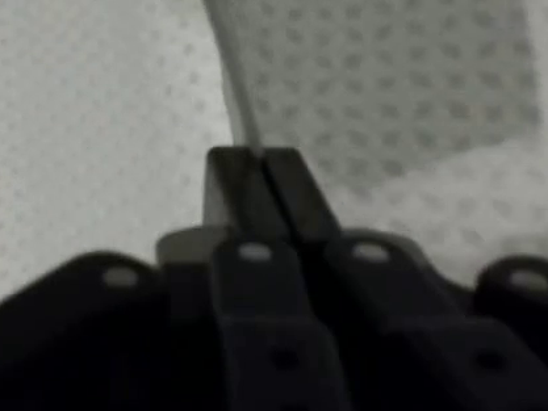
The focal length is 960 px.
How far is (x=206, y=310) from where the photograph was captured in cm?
12.4

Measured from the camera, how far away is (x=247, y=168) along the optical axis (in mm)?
159

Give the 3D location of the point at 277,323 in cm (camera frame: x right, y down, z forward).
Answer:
(0.0, 1.3, 10.7)

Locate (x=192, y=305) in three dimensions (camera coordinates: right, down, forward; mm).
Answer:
(-11, 13, 126)

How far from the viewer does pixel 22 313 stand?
0.360 feet

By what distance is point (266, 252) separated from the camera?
130 millimetres

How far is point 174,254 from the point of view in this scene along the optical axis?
0.147 m

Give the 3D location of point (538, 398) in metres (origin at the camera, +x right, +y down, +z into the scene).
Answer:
(0.024, 0.018, 0.100)

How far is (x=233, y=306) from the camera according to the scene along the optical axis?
0.117 m

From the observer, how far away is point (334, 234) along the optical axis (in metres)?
0.139

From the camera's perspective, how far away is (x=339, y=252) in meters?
0.134

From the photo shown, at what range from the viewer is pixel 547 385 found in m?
0.102
